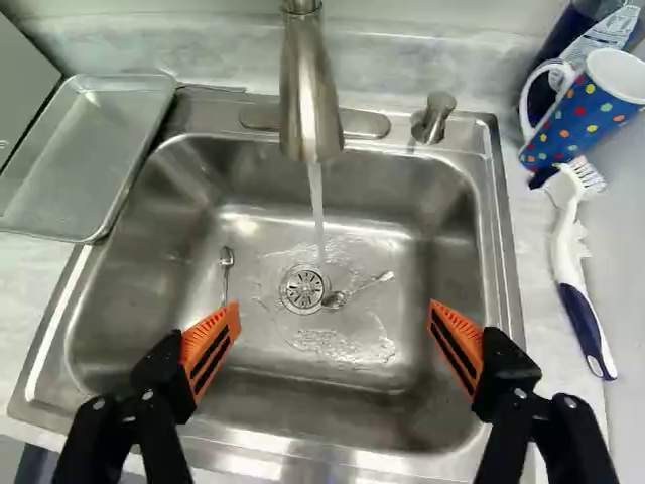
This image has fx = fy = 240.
**Question:** Distance of the faucet seen at <306, 97> from camera < 300 millimetres? Answer in JSON.
**Answer:** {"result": true}

**Question:** What's the distance from my viewpoint to the white handle seen at <528, 99>? Report lengths in millimeters. Answer in JSON.
**Answer:** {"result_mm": 335}

**Question:** What's the camera's distance to the sink seen at <258, 388>? Report lengths in millimeters. Answer in JSON.
**Answer:** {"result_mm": 423}

